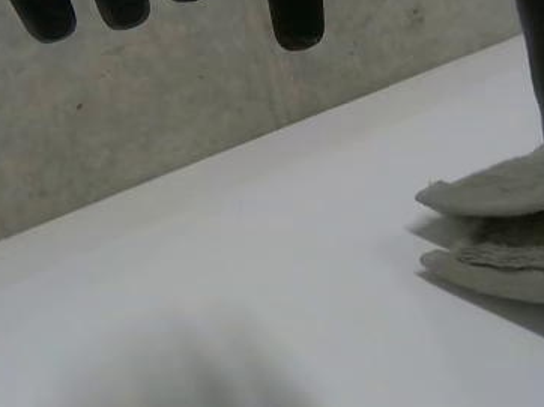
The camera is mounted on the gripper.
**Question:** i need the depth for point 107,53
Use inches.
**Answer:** 23.9 in, roughly.

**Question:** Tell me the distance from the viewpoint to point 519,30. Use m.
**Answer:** Its depth is about 0.799 m.

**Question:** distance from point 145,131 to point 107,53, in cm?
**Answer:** It's about 8.9 cm.

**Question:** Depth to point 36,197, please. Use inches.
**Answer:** I'd estimate 24.1 in.

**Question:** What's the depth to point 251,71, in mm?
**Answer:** Depth: 668 mm.

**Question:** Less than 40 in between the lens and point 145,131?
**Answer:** yes

